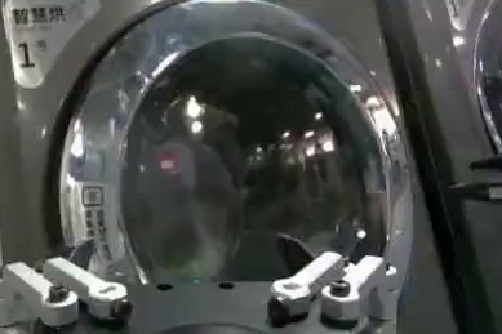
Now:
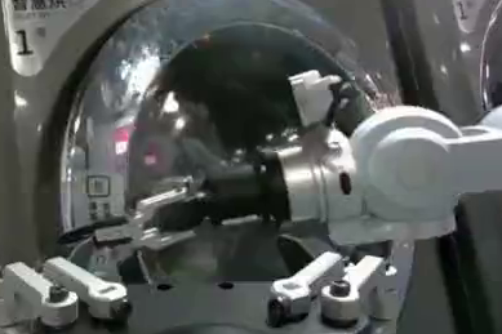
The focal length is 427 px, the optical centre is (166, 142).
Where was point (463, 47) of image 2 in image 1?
[456, 43]
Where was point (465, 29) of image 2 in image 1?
[457, 26]
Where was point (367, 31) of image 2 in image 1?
[360, 32]
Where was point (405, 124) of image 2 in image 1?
moved
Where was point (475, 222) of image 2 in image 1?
[472, 216]
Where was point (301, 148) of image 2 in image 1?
moved
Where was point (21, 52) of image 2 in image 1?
[23, 64]
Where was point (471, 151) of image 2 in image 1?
moved
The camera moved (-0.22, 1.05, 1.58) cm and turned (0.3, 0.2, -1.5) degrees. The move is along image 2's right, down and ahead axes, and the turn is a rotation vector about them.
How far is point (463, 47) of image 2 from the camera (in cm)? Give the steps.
Same point in image 1: (456, 43)
Lens distortion: small
With the camera's turn undone = (456, 43) rotated by (-0.3, -0.2, 1.5) degrees = (456, 53)
Disparity in x = 456 - 463 = -7 px, too small to triangulate
Estimated depth ≈ 77.4 cm
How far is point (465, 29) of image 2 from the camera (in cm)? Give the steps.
Same point in image 1: (457, 26)
Lens distortion: small
With the camera's turn undone = (457, 26) rotated by (-0.3, -0.2, 1.5) degrees = (457, 36)
Disparity in x = 457 - 465 = -8 px, too small to triangulate
Estimated depth ≈ 77.7 cm
